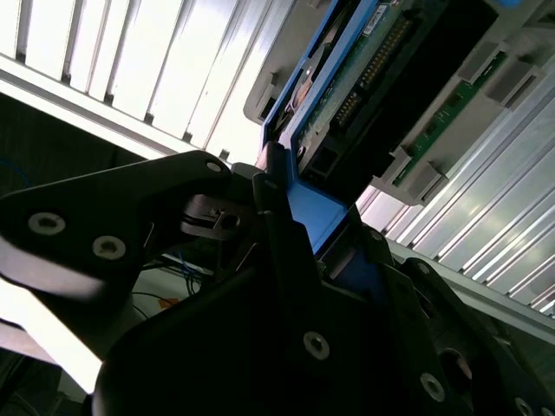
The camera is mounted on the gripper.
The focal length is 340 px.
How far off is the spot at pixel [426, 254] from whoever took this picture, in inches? 15.9 in
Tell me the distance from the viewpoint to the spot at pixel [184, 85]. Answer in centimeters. 31.3 cm
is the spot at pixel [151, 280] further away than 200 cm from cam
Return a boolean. false
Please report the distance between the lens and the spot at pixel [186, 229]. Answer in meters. 0.108 m
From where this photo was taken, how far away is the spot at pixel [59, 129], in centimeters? 121.3 cm
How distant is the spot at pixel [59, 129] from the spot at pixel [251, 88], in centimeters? 118.5 cm
